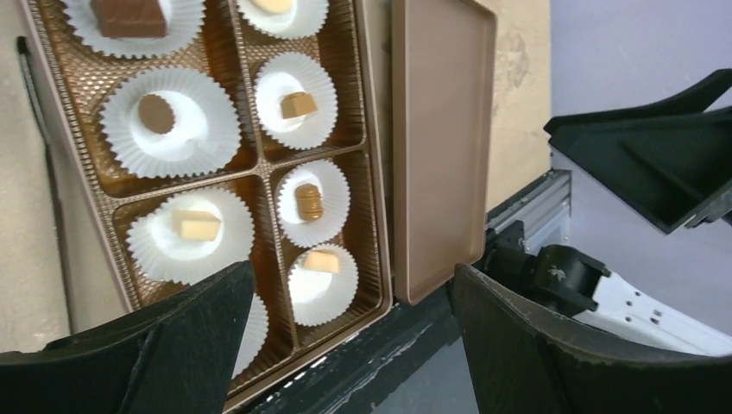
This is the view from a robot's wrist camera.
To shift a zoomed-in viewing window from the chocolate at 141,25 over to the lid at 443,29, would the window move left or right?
right
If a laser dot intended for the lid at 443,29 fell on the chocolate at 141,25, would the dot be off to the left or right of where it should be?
left
